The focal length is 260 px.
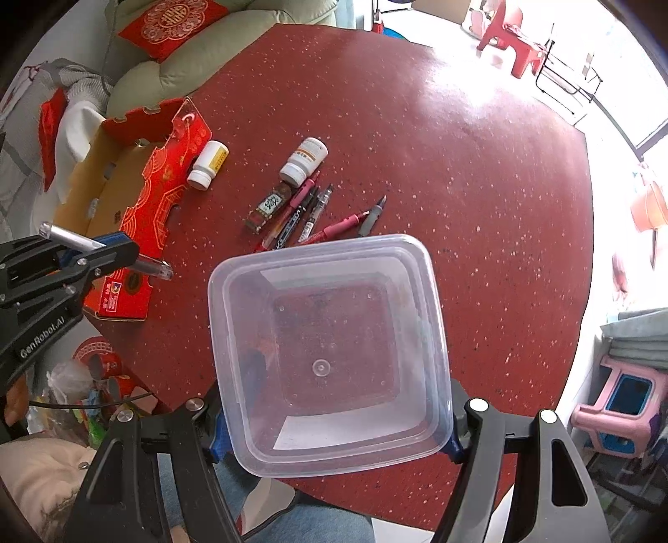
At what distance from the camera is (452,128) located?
290 mm

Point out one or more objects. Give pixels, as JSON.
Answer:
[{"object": "pen", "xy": [73, 239]}, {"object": "clear plastic container", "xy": [329, 355]}]

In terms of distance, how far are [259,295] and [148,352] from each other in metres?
0.31

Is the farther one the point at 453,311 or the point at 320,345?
the point at 453,311

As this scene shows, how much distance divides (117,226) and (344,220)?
36.4 centimetres

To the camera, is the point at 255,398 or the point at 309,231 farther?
the point at 309,231

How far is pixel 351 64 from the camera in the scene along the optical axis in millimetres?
322

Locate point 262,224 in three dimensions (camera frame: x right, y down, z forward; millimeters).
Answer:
(-82, -67, 273)

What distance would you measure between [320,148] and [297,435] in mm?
281

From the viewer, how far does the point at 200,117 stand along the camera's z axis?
27.2cm

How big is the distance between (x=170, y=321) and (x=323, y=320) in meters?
0.29

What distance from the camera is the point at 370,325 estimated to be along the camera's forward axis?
74 mm

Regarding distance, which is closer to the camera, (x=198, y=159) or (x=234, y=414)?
(x=234, y=414)

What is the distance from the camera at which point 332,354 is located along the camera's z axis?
0.07m

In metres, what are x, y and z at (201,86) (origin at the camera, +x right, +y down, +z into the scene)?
(-0.271, -0.398, 0.347)

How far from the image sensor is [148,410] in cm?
41.3

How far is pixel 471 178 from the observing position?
27.6 cm

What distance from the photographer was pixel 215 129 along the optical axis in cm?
31.6
